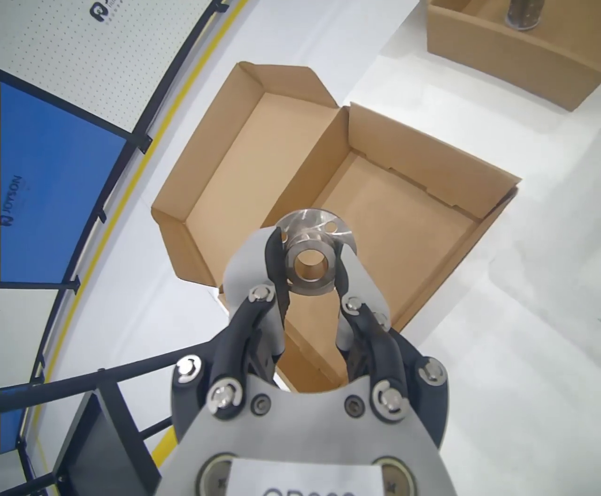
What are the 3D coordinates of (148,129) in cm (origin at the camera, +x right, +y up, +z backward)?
(-84.9, 70.4, -129.1)

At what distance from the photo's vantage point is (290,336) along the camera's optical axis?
1.074 ft

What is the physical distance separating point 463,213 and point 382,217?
0.298ft

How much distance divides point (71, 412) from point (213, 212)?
2.18 m

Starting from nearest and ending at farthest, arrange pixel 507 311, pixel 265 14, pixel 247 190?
pixel 507 311 → pixel 247 190 → pixel 265 14

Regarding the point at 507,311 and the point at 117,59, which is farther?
the point at 117,59

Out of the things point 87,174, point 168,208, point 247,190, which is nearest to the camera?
point 247,190

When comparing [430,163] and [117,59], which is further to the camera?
[117,59]

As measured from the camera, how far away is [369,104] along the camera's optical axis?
320 millimetres

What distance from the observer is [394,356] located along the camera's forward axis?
0.07m

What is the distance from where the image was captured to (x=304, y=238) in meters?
0.13

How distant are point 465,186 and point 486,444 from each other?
0.28 m

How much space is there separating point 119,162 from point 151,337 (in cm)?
104.3

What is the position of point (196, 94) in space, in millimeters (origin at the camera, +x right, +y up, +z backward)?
(-501, 813, -1154)

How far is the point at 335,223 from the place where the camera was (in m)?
0.13

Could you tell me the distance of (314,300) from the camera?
12.64 inches

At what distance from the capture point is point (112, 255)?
4.116ft

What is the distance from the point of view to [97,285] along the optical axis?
4.233 ft

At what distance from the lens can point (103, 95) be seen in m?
1.09

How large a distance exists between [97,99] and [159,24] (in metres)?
0.51

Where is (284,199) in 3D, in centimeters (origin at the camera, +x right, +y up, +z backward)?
(-0.9, 6.3, -29.6)

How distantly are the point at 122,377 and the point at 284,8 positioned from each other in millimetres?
1480

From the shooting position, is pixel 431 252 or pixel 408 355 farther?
pixel 431 252
